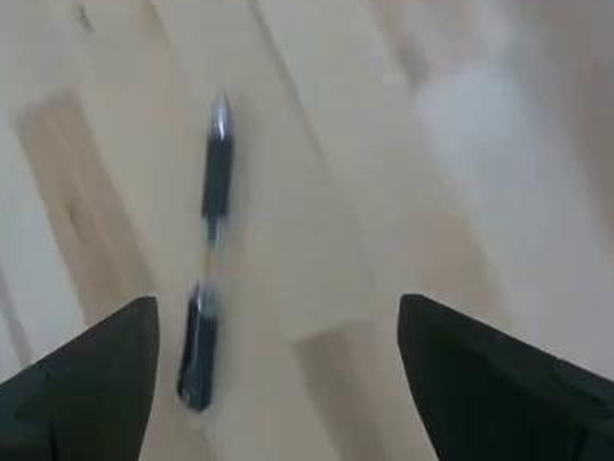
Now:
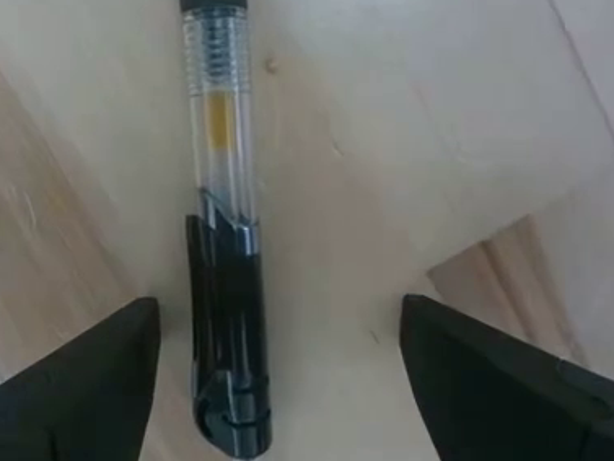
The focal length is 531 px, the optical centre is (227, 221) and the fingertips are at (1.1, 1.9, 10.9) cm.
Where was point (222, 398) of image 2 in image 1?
[188, 380]
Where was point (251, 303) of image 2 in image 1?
[209, 339]
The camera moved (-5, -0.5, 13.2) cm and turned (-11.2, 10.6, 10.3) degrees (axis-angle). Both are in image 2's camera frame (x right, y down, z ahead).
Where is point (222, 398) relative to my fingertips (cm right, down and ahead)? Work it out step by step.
Same point in image 1: (188, 380)
Lens distortion: small
With the camera's turn undone = (188, 380) rotated by (11.2, -10.6, -10.3) degrees = (110, 288)
Parallax in x = 110 - 222 = -112 px
Pixels from centre = 110 - 227 = -117 px
Depth = (focal length * move right - pixels from centre * move ahead) / parallax = (531 * (-5) - (-117) * 13.2) / (-112) = (-2655 - (-1544.4)) / (-112) = -1110.6 / (-112) = 9.9 cm
Right of the camera = (x - centre x) * depth / focal length = (222 - 227) * 9.9 / 531 = -0.1 cm
Down from the camera = (y - centre y) * depth / focal length = (398 - 221) * 9.9 / 531 = 3.3 cm
From the fingertips = (right, down, depth) - fingertips = (-0.1, 3.3, 9.9) - (1.1, 1.9, 10.9) = (-1.2, 1.4, -1.0) cm
Would the fingertips close on that exact spot? maybe
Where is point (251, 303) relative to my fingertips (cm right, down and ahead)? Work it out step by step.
Same point in image 1: (209, 339)
Lens distortion: small
With the camera's turn undone = (209, 339) rotated by (11.2, -10.6, -10.3) degrees = (123, 245)
Parallax in x = 123 - 251 = -128 px
Pixels from centre = 123 - 227 = -104 px
Depth = (focal length * move right - pixels from centre * move ahead) / parallax = (531 * (-5) - (-104) * 13.2) / (-128) = (-2655 - (-1372.8)) / (-128) = -1282.2 / (-128) = 10.0 cm
Right of the camera = (x - centre x) * depth / focal length = (251 - 227) * 10.0 / 531 = 0.5 cm
Down from the camera = (y - centre y) * depth / focal length = (303 - 221) * 10.0 / 531 = 1.5 cm
From the fingertips = (right, down, depth) - fingertips = (0.5, 1.5, 10.0) - (1.1, 1.9, 10.9) = (-0.6, -0.4, -0.9) cm
Would the fingertips close on that exact spot? yes
